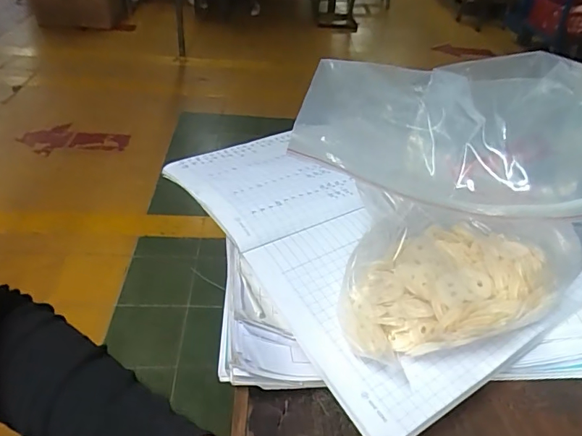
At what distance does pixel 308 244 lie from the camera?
36.6 centimetres

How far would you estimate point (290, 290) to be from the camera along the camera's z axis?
1.105ft

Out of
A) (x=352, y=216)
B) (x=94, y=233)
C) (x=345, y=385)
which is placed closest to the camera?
(x=345, y=385)

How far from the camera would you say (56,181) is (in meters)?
1.801

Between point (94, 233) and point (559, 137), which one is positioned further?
point (94, 233)

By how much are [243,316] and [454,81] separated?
0.215 metres

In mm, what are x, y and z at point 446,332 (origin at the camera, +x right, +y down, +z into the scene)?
(105, 77, 303)

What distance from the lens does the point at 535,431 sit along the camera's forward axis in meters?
0.298

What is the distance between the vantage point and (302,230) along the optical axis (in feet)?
1.240

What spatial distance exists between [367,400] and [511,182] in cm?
15.9

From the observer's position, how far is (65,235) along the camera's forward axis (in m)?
1.459

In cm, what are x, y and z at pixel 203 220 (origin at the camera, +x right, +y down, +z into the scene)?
(-28.7, 1.1, 150.5)

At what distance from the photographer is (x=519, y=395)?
0.318 meters

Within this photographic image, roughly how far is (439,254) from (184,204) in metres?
1.279

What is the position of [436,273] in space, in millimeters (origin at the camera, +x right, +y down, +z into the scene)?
(106, 41, 330)

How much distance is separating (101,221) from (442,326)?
4.378 feet

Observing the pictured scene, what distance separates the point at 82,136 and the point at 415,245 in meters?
1.712

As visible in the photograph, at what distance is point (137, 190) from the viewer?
1.803 m

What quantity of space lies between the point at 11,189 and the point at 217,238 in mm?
986

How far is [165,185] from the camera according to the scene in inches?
60.78

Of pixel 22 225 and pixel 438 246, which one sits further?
pixel 22 225

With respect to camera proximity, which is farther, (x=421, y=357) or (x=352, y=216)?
(x=352, y=216)

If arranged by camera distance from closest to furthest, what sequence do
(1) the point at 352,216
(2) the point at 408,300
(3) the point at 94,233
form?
(2) the point at 408,300
(1) the point at 352,216
(3) the point at 94,233
